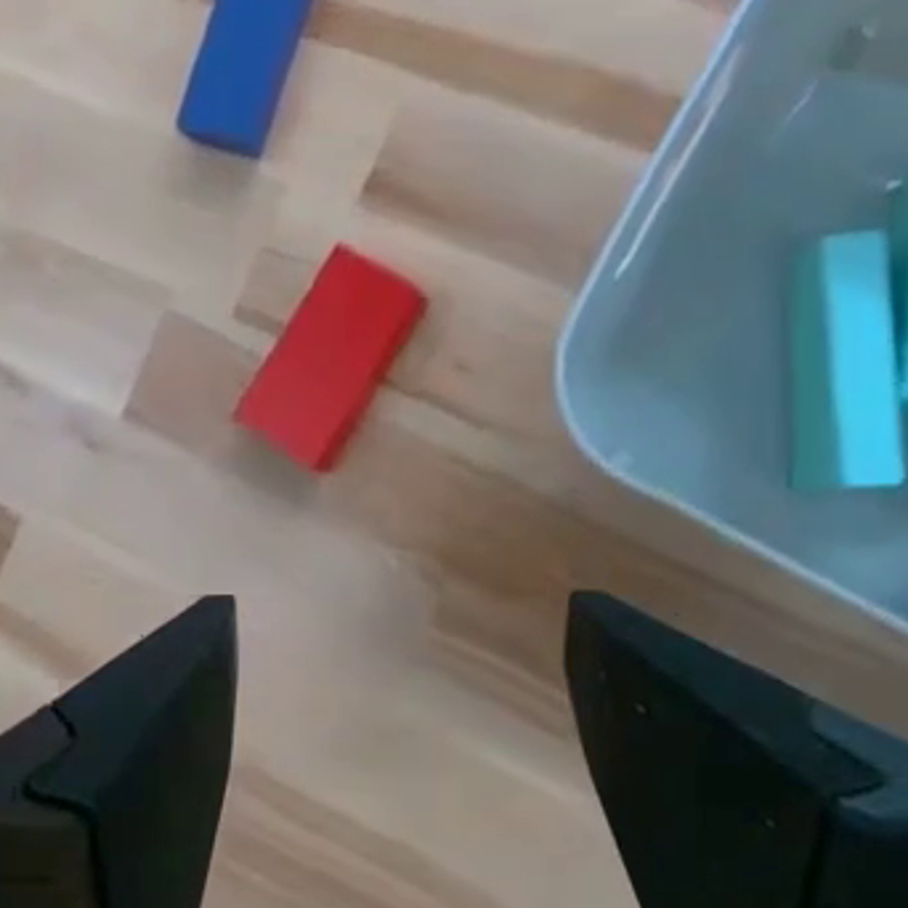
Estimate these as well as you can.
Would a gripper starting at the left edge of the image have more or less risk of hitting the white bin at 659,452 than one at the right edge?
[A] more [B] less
[B]
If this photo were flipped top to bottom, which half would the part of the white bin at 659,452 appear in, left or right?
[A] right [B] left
[A]
